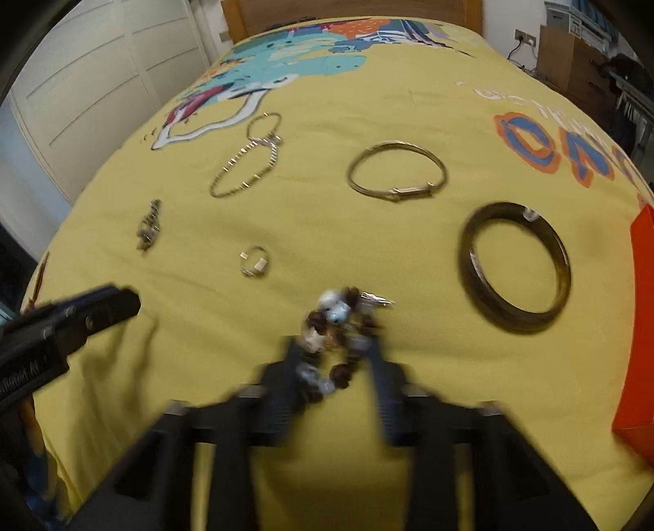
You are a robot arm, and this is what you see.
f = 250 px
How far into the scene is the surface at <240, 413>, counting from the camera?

6.8 centimetres

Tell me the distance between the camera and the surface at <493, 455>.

4.6 centimetres

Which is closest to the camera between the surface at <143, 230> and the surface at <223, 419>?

the surface at <223, 419>

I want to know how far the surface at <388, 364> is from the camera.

9.2 centimetres

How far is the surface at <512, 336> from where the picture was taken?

9.5 centimetres

